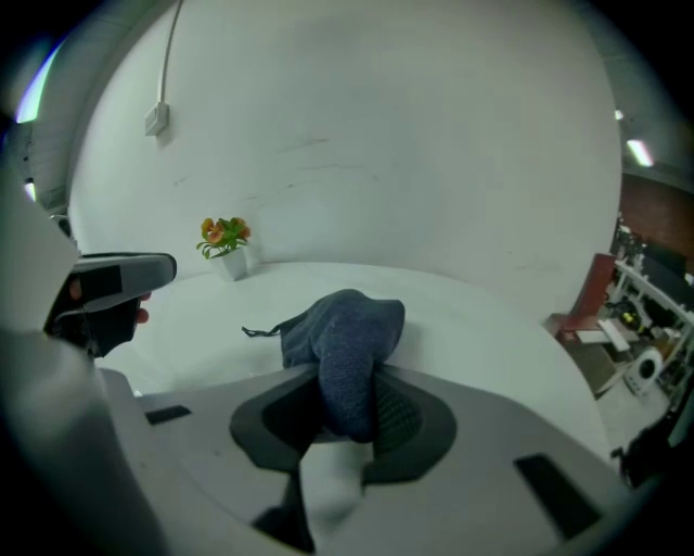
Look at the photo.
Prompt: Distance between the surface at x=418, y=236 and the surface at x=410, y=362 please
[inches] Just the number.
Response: 12.4

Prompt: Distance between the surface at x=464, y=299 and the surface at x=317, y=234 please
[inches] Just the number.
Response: 13.1

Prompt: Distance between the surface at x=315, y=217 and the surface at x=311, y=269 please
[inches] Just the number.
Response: 4.9

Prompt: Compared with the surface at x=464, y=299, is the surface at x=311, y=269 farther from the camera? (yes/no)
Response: Yes.

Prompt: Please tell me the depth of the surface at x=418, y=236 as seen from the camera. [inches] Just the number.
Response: 14.6

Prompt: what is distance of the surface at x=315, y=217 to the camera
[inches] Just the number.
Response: 14.4

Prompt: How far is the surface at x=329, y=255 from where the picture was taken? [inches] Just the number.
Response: 16.0

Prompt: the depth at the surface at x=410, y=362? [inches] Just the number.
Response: 5.4

